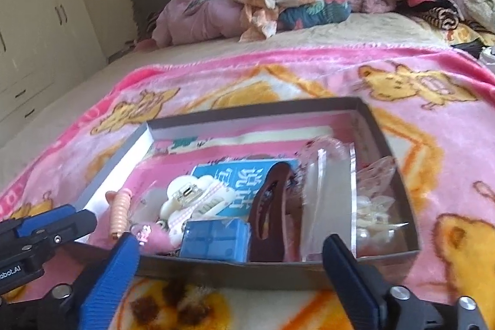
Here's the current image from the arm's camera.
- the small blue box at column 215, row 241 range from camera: 0.165 meters
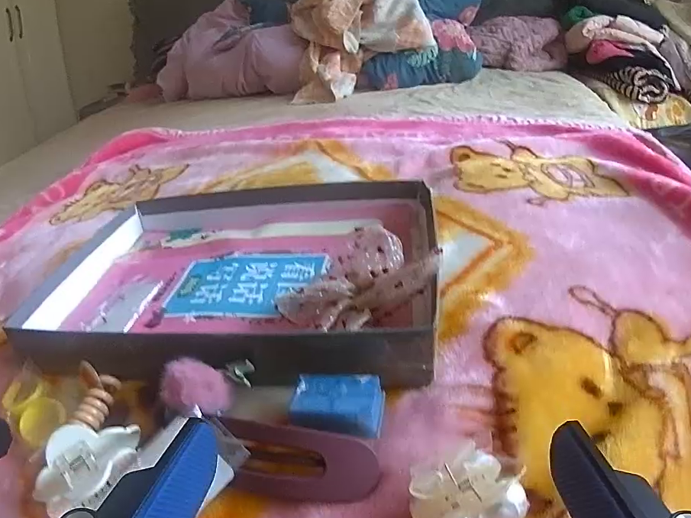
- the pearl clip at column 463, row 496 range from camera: 0.170 meters
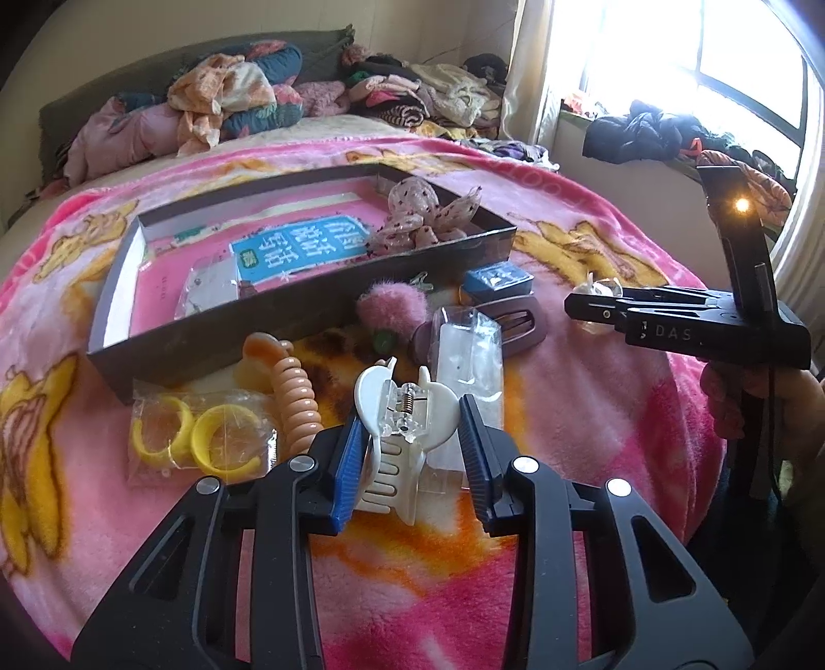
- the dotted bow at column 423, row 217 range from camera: 0.261 meters
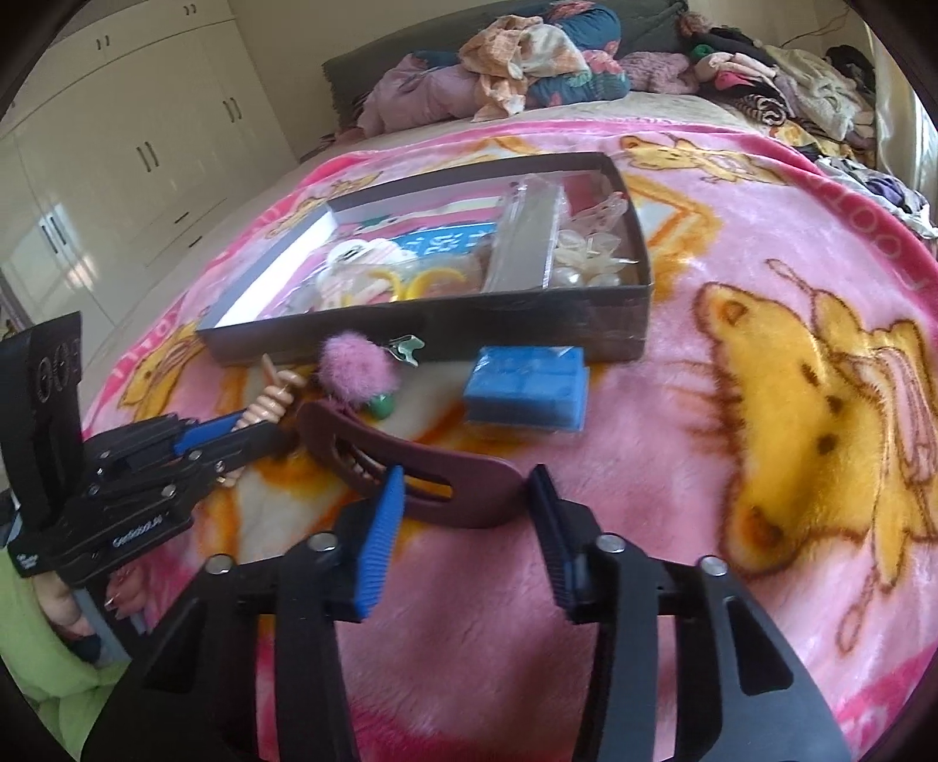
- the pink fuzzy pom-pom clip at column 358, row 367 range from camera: 0.152 meters
